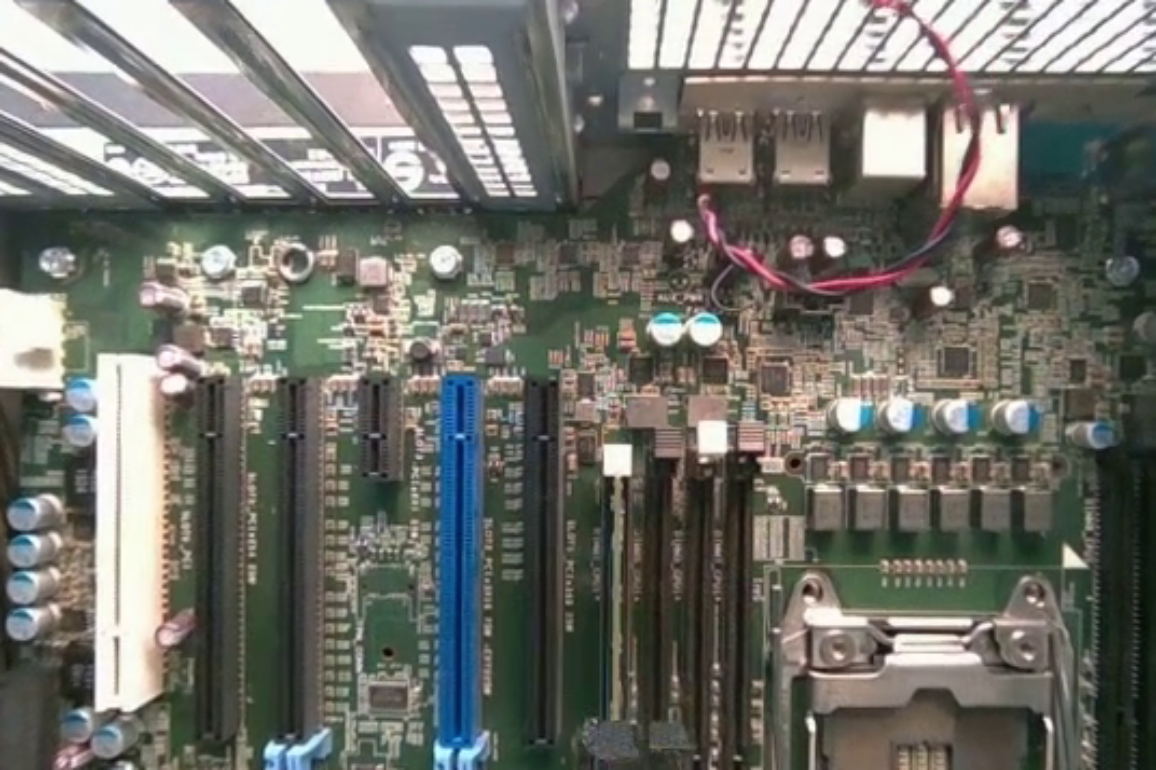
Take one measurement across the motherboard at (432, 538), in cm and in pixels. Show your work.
Physical size ≈ 28.0 cm
Edges: (23, 545), (1140, 528)
Apparent size = √((1140 - 23)² + (545 - 528)²) = 1117 px
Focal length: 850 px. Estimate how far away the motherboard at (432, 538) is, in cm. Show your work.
Depth = focal length · physical size / apparent size = 850 · 28.0 / 1117 = 21.3 cm
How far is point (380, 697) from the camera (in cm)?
21.7
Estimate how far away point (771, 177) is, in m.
0.21
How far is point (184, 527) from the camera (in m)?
0.22
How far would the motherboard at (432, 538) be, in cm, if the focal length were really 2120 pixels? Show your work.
Depth = focal length · physical size / apparent size = 2120 · 28.0 / 1117 = 53.1 cm
